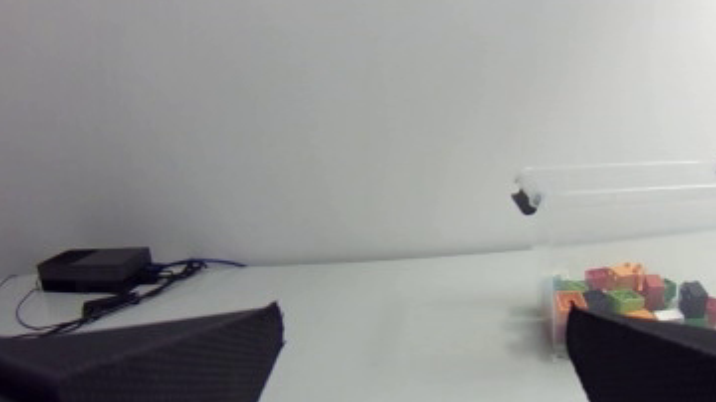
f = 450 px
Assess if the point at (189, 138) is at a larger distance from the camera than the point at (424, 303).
yes
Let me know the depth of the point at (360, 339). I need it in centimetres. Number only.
51.8
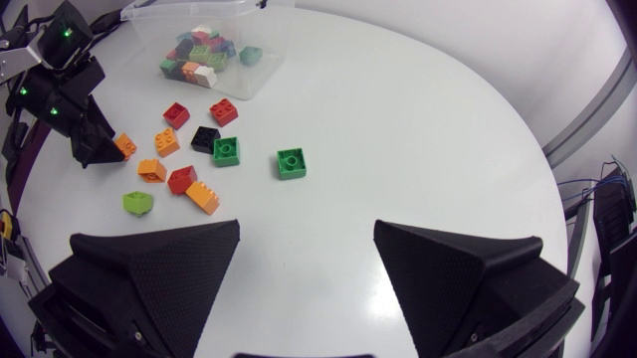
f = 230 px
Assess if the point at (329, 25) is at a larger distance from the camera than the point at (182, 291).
yes
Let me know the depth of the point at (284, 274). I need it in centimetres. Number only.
23.2
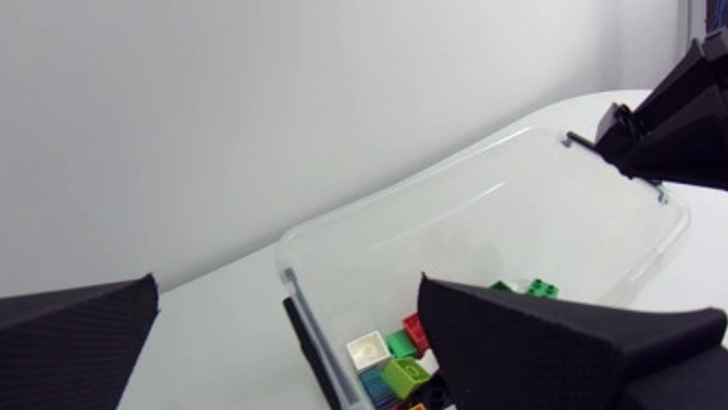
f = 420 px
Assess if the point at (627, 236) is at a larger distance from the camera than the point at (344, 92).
no
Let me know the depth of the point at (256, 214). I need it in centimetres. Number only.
56.3
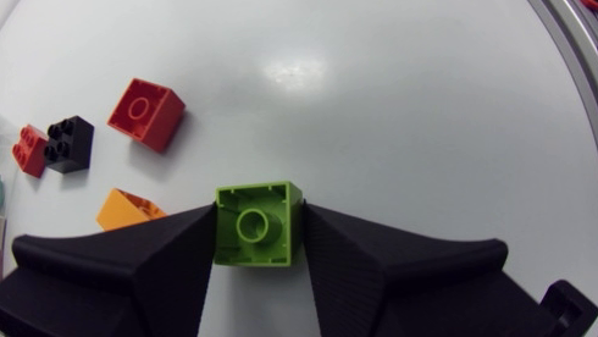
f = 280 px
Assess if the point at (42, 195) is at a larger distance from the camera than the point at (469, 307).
yes
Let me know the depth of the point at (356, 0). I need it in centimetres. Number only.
16.1
